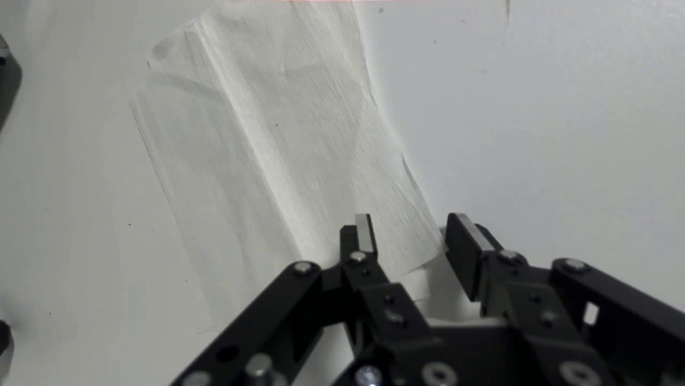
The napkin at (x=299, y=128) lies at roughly 20.9 centimeters from the camera.
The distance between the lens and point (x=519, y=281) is 11.0 centimeters.
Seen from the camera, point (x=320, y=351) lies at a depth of 19.6 centimeters.
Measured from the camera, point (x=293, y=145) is 21.2 centimeters away.
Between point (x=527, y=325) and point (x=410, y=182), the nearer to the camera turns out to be point (x=527, y=325).
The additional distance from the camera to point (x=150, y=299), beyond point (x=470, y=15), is 8.3 centimeters.
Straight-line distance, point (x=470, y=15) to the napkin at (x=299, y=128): 10.3 centimeters.
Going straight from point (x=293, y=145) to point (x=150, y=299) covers 15.2 centimeters.
